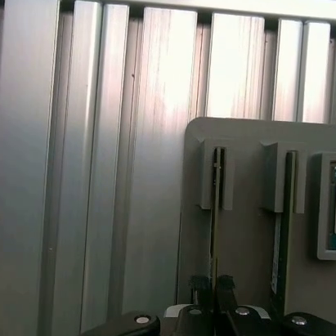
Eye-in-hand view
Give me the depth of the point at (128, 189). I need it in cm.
Around 18.9 cm
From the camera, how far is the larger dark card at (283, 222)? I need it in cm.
Around 15.9 cm
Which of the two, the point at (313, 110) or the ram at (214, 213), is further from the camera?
The point at (313, 110)
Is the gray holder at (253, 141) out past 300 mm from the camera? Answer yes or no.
No
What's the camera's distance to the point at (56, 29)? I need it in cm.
Around 19.0 cm
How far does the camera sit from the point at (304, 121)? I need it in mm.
Around 186 mm
